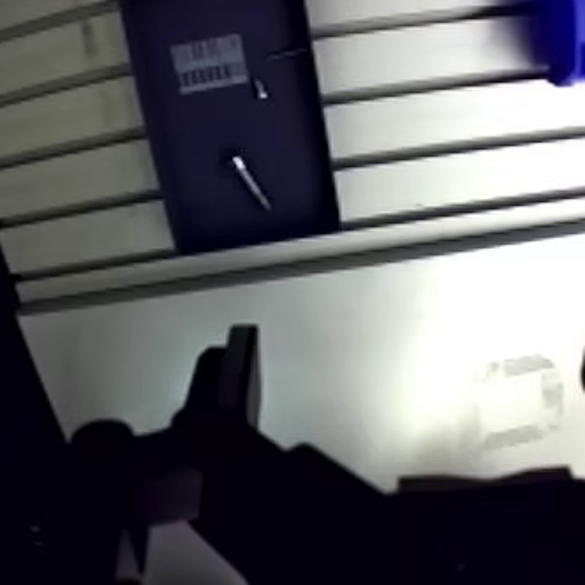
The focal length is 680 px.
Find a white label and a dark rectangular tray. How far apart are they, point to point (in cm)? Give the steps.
White label: at (208, 62), depth ≈ 46.7 cm
Dark rectangular tray: at (175, 170), depth ≈ 50.0 cm
Offset in the image plane ≈ 7.9 cm
Depth offset = 50.0 - 46.7 = 3.3 cm
Total distance = √(offset in the image plane² + depth offset²) = √(7.9² + 3.3²) = 8.6 cm
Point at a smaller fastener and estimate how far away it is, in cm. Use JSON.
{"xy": [261, 87], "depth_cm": 47.2}
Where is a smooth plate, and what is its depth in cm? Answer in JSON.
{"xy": [444, 302], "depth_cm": 53.8}
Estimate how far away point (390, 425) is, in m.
0.587
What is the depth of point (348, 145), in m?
0.498
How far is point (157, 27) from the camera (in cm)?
45.7
